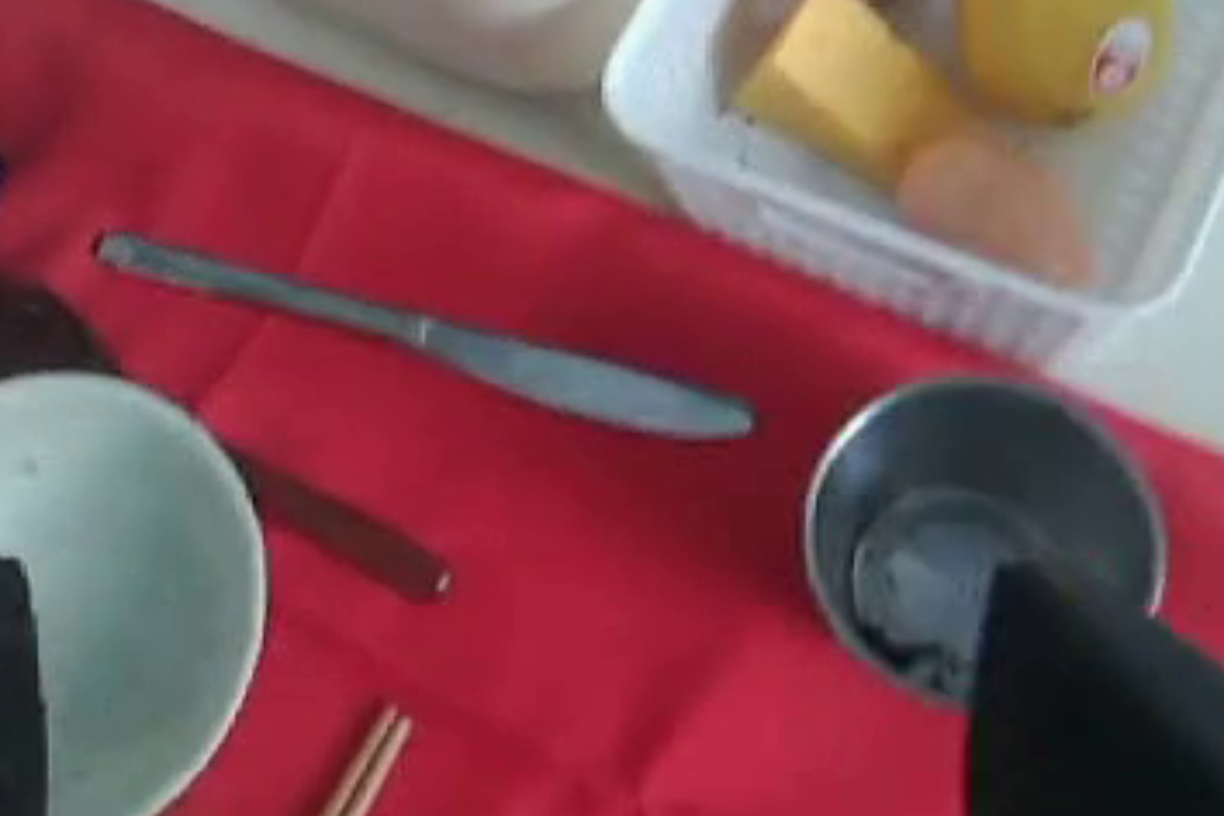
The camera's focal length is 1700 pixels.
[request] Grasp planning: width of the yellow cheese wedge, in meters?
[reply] 0.052
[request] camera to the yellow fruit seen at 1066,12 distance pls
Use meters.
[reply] 0.453
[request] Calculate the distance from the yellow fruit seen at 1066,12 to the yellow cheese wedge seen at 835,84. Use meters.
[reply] 0.063
